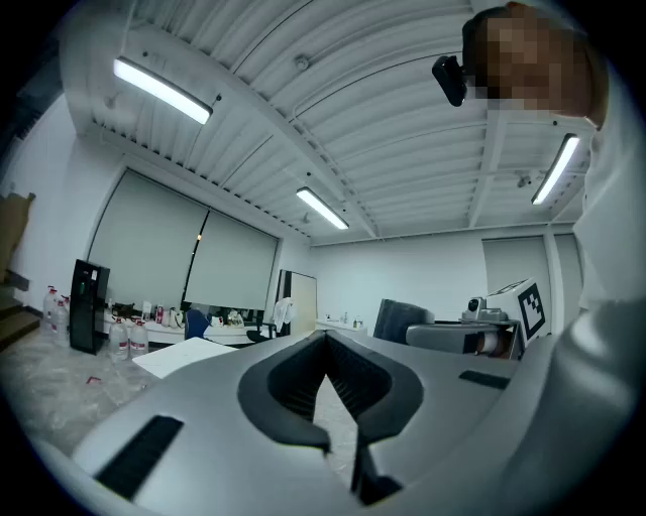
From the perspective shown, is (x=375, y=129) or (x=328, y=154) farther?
(x=328, y=154)

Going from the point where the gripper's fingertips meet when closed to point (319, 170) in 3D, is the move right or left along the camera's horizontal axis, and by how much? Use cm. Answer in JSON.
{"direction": "left", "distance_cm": 7.2}

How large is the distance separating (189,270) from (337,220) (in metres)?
2.86

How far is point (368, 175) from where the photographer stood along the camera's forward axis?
6.507ft

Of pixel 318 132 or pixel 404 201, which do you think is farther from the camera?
pixel 404 201

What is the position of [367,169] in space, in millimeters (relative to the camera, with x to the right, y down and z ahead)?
(591, -1202, 1878)

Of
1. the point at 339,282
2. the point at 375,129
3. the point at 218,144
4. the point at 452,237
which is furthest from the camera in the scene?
the point at 339,282

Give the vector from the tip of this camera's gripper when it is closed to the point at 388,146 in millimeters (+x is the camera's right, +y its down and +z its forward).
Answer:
(732, -1350, 1364)

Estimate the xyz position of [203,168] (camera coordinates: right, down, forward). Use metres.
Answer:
(-2.087, -1.529, 1.992)

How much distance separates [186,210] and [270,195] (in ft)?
5.46

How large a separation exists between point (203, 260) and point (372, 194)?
10.903 ft

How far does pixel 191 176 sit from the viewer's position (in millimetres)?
2030

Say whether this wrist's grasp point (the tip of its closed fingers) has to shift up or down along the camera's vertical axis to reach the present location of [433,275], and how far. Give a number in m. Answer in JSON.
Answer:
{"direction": "down", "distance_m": 0.319}

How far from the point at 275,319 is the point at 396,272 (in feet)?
8.89

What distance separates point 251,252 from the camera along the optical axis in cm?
336.6

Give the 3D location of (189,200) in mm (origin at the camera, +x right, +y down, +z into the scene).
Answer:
(-2603, -1105, 2257)

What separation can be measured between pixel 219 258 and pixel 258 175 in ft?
5.96

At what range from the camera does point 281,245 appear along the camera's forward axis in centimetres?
384.4

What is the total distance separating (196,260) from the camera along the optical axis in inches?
93.44

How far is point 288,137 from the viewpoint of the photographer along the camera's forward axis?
4.228ft

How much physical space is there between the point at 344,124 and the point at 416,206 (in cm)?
188.8

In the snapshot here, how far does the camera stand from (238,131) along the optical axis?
1401mm

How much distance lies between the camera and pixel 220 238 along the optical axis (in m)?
2.79

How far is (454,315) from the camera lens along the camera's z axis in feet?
7.37

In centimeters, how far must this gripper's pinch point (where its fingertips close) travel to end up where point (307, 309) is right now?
382.0

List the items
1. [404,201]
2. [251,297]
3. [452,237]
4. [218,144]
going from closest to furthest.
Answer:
[218,144], [404,201], [452,237], [251,297]
